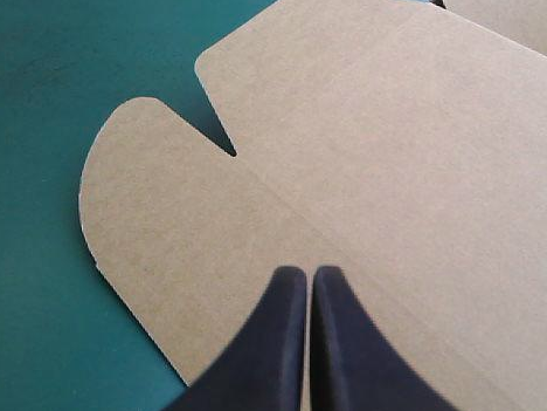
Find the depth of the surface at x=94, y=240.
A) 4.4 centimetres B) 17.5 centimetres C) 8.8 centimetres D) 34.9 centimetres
D
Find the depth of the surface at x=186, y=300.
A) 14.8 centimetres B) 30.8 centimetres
B
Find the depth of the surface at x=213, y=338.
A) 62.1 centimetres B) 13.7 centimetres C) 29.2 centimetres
C
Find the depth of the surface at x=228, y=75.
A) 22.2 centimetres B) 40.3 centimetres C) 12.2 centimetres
B
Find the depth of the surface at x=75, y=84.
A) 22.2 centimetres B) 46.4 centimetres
B
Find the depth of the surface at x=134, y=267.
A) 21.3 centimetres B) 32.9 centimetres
B
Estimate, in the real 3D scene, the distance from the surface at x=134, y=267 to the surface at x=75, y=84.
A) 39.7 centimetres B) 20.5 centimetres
B
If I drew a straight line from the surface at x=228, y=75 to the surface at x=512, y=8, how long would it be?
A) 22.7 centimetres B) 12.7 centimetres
A
